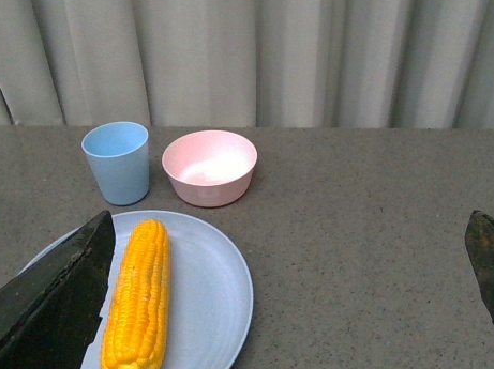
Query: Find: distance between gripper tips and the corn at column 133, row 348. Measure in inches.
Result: ~11 inches
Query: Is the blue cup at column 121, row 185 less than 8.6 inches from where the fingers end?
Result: no
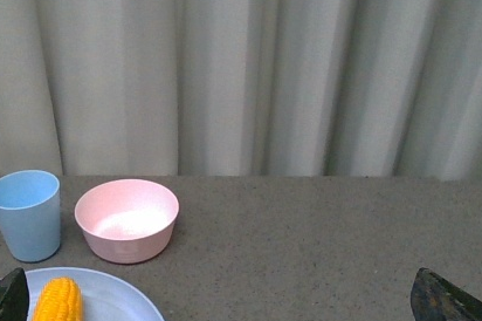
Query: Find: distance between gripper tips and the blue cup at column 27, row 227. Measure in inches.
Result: ~17 inches
